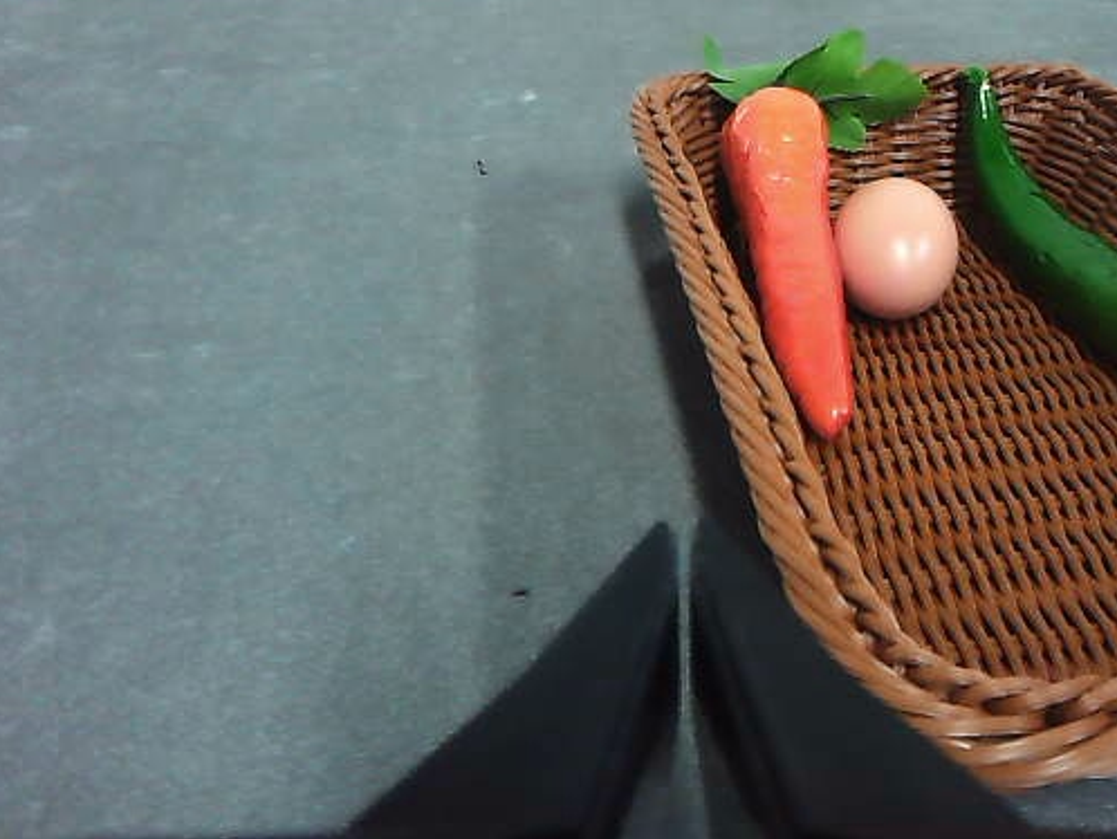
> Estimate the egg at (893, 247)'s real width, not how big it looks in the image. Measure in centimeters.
4.2 centimeters or so.
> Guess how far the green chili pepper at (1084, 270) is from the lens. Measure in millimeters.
342 millimeters, roughly.
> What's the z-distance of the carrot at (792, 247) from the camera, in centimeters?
It's about 33.0 centimeters away.
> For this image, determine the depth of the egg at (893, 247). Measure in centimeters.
That's 33.5 centimeters.
